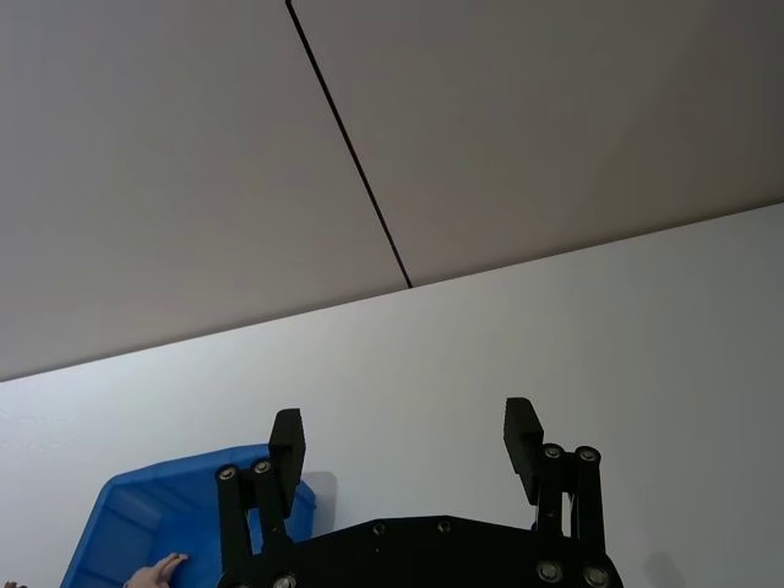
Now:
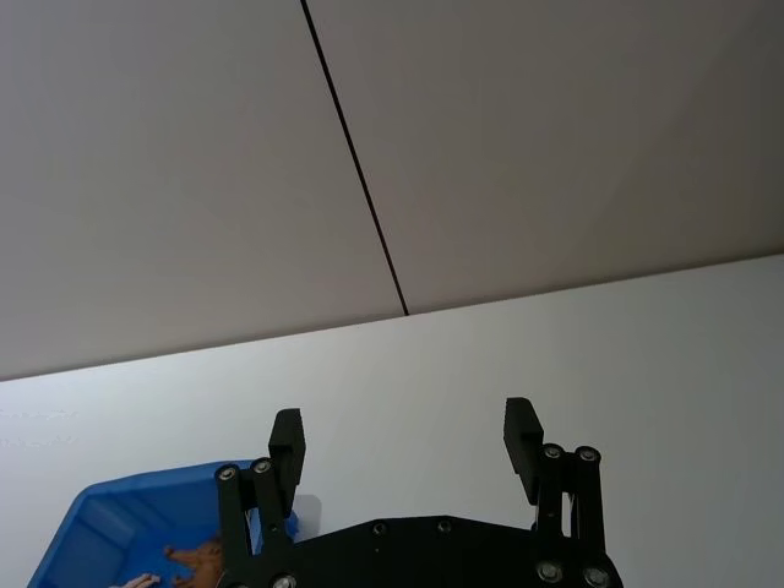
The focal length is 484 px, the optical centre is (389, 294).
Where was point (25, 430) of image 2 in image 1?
[50, 423]
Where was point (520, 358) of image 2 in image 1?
[524, 325]
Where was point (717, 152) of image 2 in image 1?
[720, 99]
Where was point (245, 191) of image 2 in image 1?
[237, 176]
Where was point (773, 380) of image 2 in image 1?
[781, 333]
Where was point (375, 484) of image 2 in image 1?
[387, 458]
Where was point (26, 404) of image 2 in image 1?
[48, 398]
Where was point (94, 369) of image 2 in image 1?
[110, 360]
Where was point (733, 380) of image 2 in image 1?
[740, 335]
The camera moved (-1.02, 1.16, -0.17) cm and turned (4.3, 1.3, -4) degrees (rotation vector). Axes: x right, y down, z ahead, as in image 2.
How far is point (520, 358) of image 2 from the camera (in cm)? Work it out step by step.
In image 1: (524, 325)
Lens distortion: small
Without the rotation = (524, 325) rotated by (-4.3, -1.3, 4) degrees = (510, 370)
Parallax in y = 370 - 358 = 12 px
Pixels from centre = 370 - 294 = 76 px
Depth = (focal length * move down - pixels from centre * move ahead) / parallax = (484 * 1.16 - 76 * (-0.17)) / 12 = (561.44 - (-12.92)) / 12 = 574.36 / 12 = 47.9 cm
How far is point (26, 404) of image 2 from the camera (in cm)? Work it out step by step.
In image 1: (48, 398)
Lens distortion: small
Without the rotation = (48, 398) rotated by (-4.3, -1.3, 4) degrees = (17, 413)
Parallax in x = 17 - 26 = -9 px, too small to triangulate
Estimated depth ~ 65.0 cm
